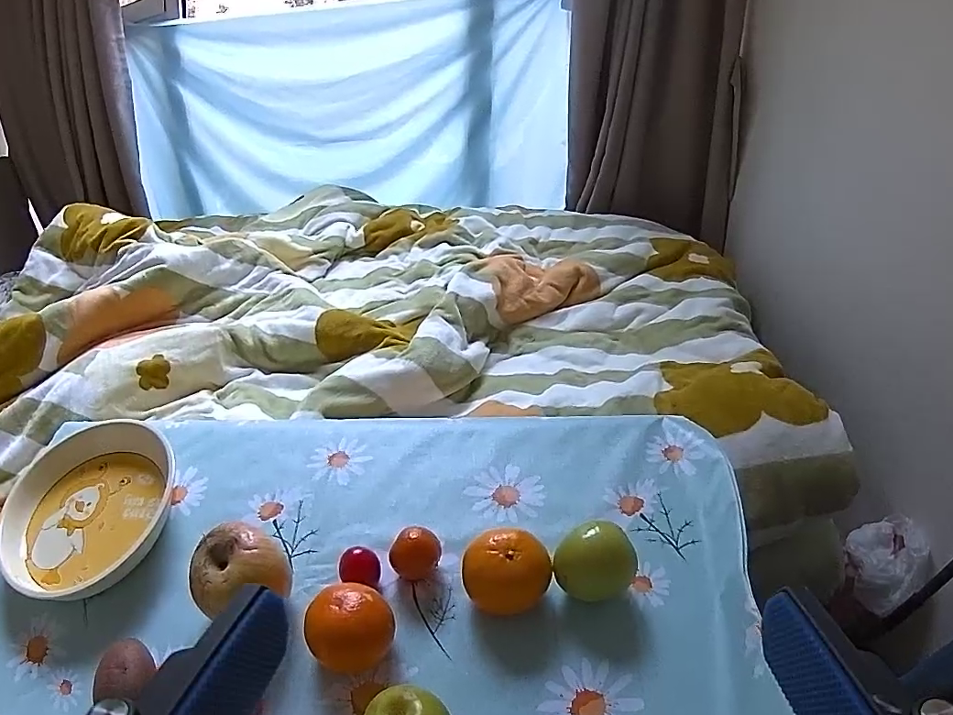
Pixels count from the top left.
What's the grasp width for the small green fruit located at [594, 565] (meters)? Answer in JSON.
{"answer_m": 0.053}
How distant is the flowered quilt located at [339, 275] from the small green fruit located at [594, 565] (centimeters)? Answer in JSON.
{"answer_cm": 96.3}
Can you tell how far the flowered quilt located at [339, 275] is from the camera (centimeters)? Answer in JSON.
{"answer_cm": 110.5}
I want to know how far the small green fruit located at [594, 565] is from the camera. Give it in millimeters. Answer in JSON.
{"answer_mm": 345}
